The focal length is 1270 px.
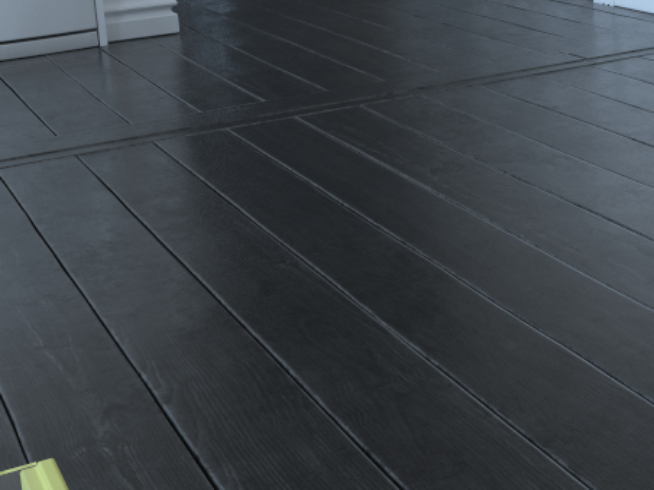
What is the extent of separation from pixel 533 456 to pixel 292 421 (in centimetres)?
32

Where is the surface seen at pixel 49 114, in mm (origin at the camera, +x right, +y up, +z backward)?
(-707, 340, -3371)

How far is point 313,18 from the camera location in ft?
14.7

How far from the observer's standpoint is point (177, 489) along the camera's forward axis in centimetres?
153

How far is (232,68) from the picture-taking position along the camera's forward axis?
3.75 metres

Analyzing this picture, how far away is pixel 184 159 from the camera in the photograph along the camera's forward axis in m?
2.86

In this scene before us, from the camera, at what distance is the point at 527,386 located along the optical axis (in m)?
1.67

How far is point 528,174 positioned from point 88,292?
90cm

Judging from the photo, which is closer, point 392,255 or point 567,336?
point 567,336

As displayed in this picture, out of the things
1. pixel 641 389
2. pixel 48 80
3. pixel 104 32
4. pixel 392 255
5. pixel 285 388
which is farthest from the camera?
pixel 104 32

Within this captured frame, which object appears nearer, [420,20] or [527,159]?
[527,159]

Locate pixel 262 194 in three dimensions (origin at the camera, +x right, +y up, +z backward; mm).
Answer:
(-126, 102, -2561)

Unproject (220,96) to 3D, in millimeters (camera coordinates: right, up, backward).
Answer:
(-282, 397, -3425)

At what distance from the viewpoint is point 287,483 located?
151 cm

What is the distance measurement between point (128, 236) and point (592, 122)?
1.10 meters

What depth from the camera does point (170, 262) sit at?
2242mm

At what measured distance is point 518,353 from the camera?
5.79 ft

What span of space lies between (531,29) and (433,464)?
2704 mm

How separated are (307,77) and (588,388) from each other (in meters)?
2.05

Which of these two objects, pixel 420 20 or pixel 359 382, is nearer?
pixel 359 382

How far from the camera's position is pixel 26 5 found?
4109mm

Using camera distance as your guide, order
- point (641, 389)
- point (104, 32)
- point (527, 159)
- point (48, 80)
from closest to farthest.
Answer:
point (641, 389)
point (527, 159)
point (48, 80)
point (104, 32)

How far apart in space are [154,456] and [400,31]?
272 centimetres
